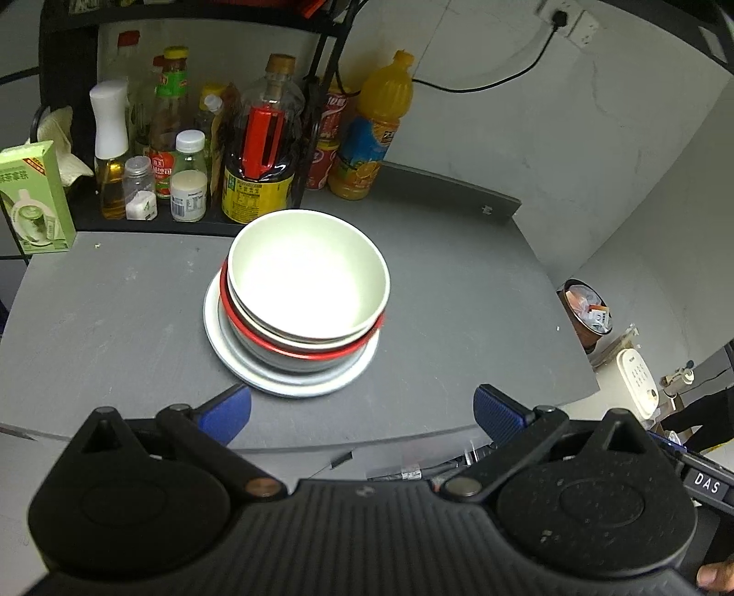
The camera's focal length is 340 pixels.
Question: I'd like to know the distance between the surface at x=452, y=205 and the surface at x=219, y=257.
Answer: 47.0 centimeters.

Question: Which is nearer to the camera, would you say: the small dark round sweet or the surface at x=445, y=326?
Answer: I'd need a view that shows the small dark round sweet, and this one doesn't.

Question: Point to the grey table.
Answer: x=459, y=284

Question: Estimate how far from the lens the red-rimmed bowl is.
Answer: 26.6 centimeters.

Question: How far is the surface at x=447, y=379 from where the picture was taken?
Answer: 41.9 centimeters.

